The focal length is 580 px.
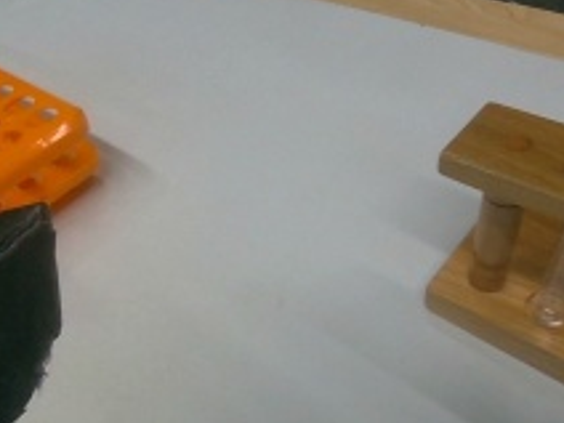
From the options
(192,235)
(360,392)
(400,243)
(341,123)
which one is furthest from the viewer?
(341,123)

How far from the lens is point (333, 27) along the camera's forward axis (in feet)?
1.40

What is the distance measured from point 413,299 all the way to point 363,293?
22mm

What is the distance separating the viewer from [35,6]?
1.730 ft

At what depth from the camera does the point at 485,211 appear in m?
0.20

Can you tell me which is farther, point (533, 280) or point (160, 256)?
point (160, 256)

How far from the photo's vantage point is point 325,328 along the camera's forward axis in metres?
0.24

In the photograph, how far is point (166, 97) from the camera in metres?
0.39

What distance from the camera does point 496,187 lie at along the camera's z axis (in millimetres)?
178

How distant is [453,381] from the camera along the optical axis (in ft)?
0.72

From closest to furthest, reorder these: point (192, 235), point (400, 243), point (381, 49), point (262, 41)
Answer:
point (400, 243)
point (192, 235)
point (381, 49)
point (262, 41)

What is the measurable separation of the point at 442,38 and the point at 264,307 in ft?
0.81

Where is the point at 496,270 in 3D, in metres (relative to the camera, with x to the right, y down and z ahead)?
(0.081, 0.022, 0.219)

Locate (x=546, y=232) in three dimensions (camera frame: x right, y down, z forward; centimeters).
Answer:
(11.3, 0.9, 24.6)

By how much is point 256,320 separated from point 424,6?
1.110 feet

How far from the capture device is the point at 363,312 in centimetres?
24.8

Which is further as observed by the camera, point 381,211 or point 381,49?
point 381,49

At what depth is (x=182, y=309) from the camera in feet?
0.85

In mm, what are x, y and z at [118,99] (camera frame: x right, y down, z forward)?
(-112, -77, 394)

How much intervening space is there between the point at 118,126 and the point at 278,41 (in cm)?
13.6

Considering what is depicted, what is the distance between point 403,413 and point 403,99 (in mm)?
201

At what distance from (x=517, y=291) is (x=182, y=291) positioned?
14.4 cm

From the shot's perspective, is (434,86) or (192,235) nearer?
(192,235)
